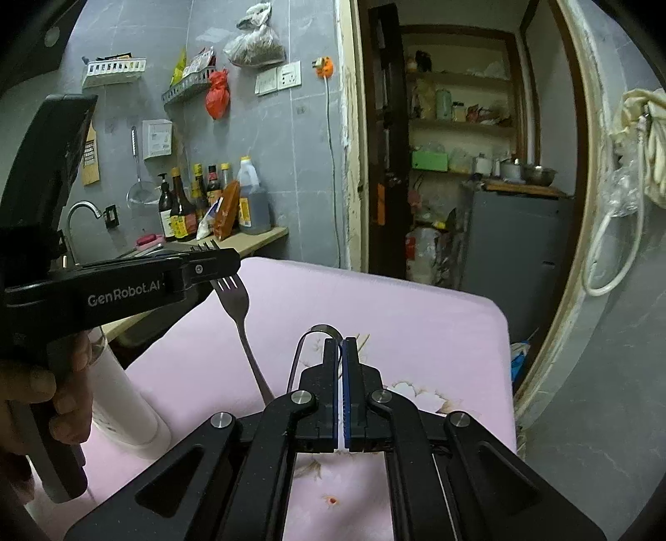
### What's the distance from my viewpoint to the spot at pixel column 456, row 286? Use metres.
1.195m

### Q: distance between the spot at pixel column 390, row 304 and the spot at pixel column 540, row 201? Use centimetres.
87.6cm

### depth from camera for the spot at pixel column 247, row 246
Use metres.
0.698m

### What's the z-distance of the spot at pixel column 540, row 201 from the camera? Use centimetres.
73.4cm

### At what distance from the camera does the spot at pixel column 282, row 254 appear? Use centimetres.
89.8cm

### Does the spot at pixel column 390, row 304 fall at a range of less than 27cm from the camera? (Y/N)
N

